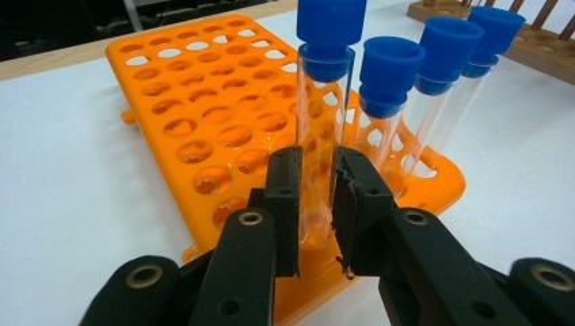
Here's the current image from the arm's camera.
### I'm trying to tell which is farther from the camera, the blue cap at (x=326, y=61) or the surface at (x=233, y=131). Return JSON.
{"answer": "surface at (x=233, y=131)"}

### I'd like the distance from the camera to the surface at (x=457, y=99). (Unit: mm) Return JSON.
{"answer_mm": 114}

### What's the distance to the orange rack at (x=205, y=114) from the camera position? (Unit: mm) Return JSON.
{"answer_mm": 175}

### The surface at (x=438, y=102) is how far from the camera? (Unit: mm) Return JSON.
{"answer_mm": 99}

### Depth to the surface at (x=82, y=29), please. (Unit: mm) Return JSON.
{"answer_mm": 1342}

